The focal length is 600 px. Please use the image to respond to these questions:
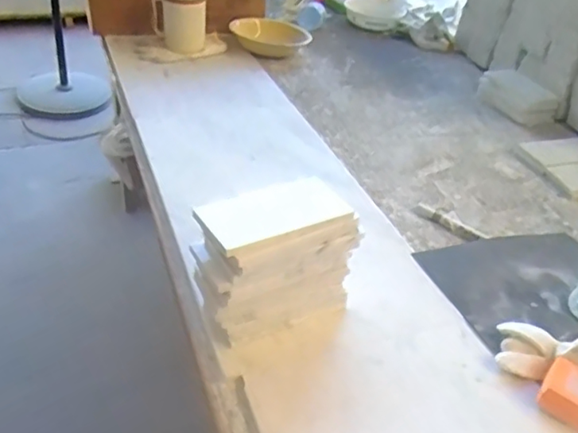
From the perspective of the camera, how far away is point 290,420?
590 mm

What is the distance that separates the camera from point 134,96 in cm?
112.0

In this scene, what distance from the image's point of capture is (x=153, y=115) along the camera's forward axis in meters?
1.063

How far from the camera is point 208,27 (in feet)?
4.273

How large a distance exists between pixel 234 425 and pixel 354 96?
0.785 meters

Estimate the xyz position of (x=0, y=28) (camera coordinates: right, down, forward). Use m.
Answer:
(-1.124, -0.734, 2.359)

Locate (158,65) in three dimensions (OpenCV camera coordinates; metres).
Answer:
(-0.261, -0.303, 1.212)

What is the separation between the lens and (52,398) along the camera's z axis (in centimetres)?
146.1

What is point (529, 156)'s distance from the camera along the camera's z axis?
1049mm

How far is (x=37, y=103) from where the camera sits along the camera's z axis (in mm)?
2235

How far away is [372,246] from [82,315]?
109.8 centimetres

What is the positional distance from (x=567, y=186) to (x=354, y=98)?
0.430 metres

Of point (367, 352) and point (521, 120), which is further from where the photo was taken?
point (521, 120)

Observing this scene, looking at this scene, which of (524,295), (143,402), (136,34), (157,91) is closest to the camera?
(524,295)

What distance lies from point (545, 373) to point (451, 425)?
127 mm

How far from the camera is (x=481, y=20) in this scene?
136.8 cm

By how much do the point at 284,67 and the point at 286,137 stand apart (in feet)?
1.003

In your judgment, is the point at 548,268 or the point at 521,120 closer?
the point at 548,268

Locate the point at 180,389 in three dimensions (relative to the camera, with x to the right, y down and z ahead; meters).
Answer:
(-0.261, 0.416, 1.447)

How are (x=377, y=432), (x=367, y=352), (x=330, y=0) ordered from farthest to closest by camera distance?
(x=330, y=0)
(x=367, y=352)
(x=377, y=432)

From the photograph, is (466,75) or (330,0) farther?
(330,0)

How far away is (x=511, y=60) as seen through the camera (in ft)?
4.237

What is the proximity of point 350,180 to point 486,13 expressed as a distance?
2.129ft
